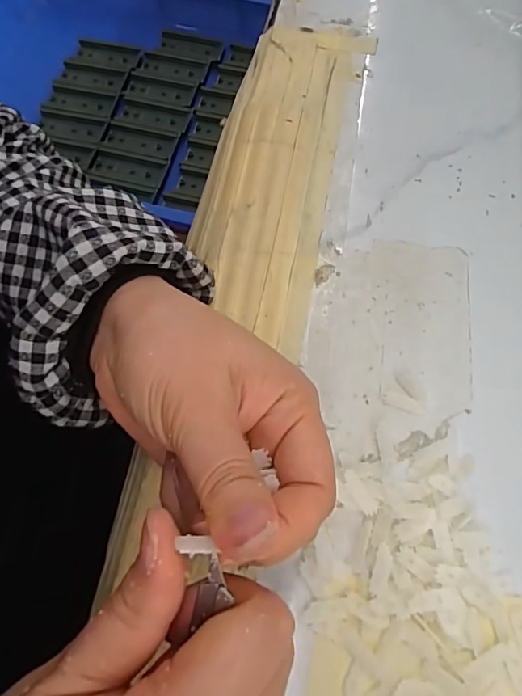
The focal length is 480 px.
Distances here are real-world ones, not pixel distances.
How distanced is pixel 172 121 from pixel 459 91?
17.36 inches

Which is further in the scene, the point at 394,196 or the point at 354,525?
the point at 394,196

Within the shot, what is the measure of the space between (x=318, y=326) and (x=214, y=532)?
0.124m

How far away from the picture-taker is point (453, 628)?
21.6 cm

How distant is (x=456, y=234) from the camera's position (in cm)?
26.1

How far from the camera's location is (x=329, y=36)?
0.299 m

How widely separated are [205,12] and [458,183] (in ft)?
1.843

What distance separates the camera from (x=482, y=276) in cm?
25.6

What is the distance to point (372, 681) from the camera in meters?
0.224

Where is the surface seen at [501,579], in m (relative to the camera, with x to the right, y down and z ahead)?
(0.106, 0.097, 0.225)

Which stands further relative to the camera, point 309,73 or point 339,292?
point 309,73

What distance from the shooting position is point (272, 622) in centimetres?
15.8

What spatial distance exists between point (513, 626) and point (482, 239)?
0.182 m

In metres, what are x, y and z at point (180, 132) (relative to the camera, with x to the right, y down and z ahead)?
(-0.108, -0.290, 0.611)

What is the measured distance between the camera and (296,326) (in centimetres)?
25.5

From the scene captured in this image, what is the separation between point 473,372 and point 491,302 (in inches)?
1.61

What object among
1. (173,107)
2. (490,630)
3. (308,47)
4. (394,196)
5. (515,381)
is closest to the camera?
(490,630)

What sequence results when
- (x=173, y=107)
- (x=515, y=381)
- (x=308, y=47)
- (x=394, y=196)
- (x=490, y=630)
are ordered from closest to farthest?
(x=490, y=630)
(x=515, y=381)
(x=394, y=196)
(x=308, y=47)
(x=173, y=107)

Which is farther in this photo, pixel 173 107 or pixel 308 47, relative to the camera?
pixel 173 107

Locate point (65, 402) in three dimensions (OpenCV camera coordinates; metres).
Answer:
(-0.083, 0.019, 0.231)

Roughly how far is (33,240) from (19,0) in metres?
0.684

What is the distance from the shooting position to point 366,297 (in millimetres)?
258

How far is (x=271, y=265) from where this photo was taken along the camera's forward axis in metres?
0.258
